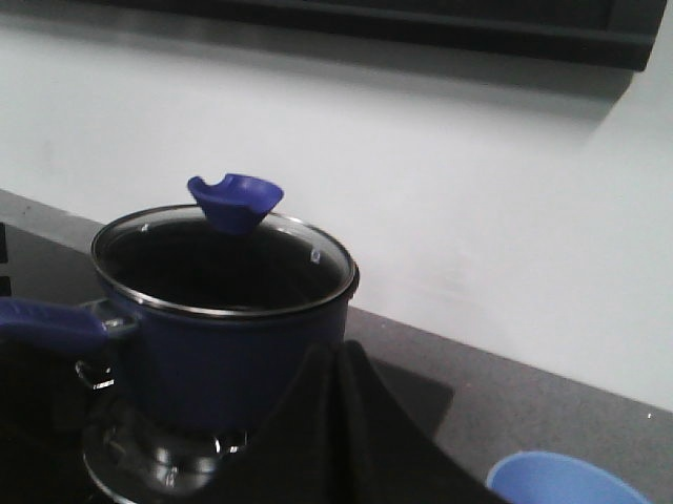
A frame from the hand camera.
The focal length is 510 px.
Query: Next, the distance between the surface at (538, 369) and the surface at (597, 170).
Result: That's roughly 0.217 m.
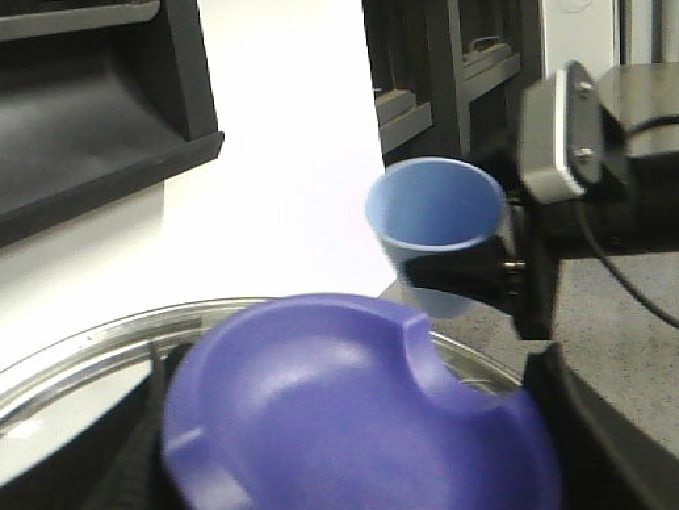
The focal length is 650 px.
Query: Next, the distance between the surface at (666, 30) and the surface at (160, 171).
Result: That's roughly 2.310 m.
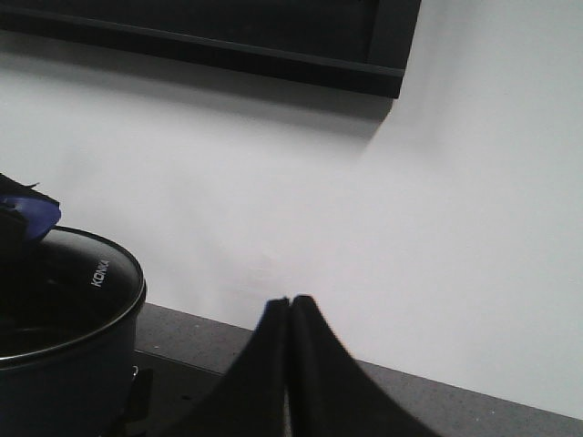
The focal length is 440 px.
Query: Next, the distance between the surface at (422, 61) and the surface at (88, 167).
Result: That's roughly 0.407 m.
